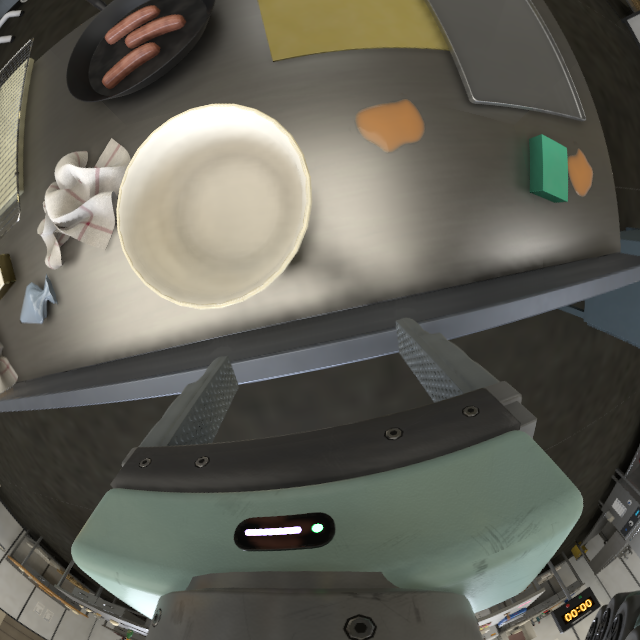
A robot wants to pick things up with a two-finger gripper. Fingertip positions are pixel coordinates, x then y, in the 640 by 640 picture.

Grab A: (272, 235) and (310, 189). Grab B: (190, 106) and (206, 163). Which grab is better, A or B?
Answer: B

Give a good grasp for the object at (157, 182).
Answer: [[265, 198], [318, 226]]

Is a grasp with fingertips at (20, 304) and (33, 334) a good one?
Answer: No

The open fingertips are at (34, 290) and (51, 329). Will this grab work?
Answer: No

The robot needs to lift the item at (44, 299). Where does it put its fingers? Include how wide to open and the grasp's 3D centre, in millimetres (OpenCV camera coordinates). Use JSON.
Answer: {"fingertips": [[33, 280], [47, 321]], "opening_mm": 90, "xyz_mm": [-552, -37, 374]}

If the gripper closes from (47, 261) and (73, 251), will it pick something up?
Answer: Yes

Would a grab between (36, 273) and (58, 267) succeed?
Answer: No

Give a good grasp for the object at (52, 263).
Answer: [[63, 272], [70, 240]]

